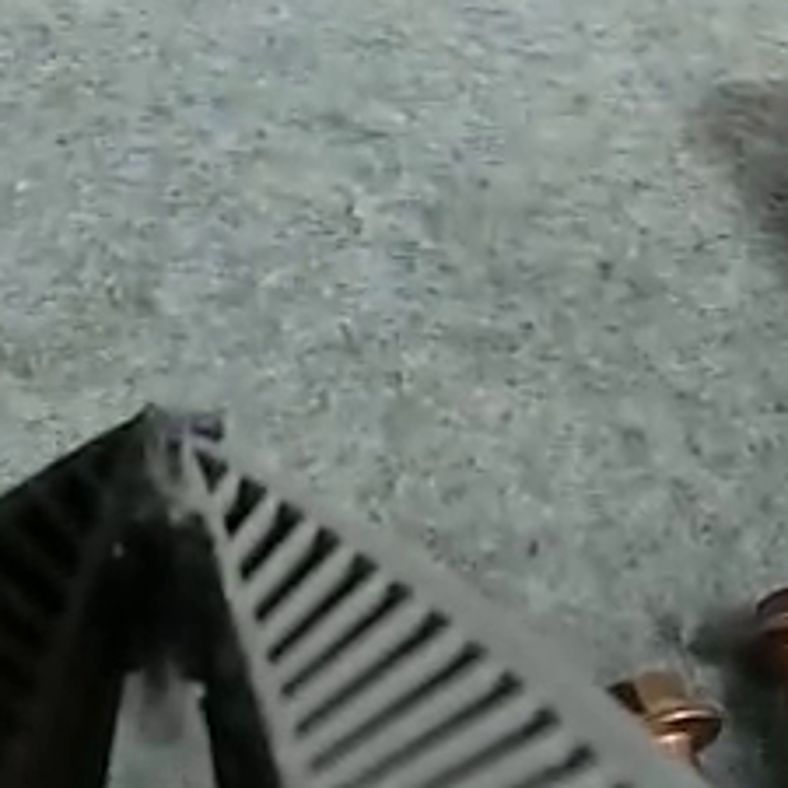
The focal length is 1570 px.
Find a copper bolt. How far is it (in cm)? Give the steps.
Pixel: (691, 723)
Endpoints: (628, 677), (709, 744)
Size in the image = sqrt((709 - 628)^2 + (744 - 677)^2) = 105 px
Actual size: about 1.5 cm
Distance from the camera = focal length * actual size / size in the image = 1570 * 1.5 / 105 = 22.4 cm
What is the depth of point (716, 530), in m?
0.27
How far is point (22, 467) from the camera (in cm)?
25.7
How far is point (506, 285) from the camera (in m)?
0.31
